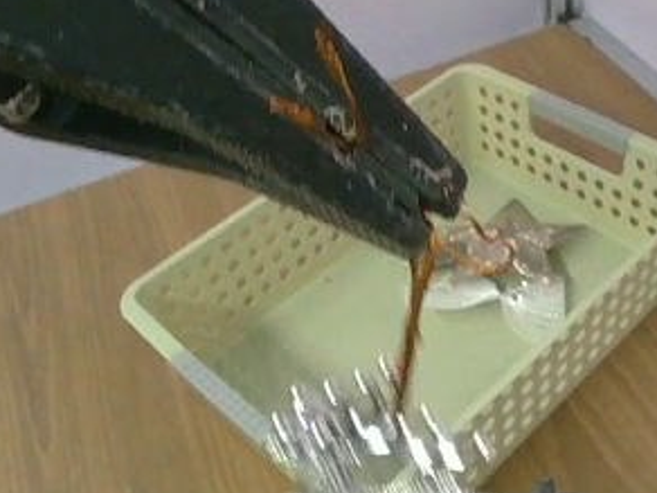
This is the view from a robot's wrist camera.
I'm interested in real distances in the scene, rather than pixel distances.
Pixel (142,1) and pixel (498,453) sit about 40.4 cm from each other.
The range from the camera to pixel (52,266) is 67.0 cm.
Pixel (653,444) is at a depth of 46.7 cm.
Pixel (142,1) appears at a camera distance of 9.9 cm.
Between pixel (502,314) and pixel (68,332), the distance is 29.0 cm.
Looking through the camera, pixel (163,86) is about 10.0 cm away.
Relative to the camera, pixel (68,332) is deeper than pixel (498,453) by 15.7 cm.
